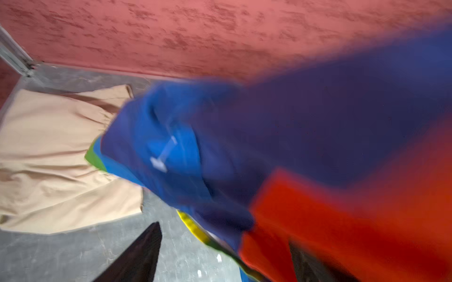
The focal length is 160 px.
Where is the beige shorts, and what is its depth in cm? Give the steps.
Position in the image: (49, 158)
Endpoints: (66, 96), (72, 230)
Apparent size = √((72 - 66)² + (230 - 96)²) = 134 px
Real size ≈ 27.9 cm
Distance = focal length · real size / apparent size = 160 · 27.9 / 134 = 33.3 cm
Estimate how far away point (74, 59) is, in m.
0.481
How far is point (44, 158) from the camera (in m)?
0.327
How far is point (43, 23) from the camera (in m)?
0.390
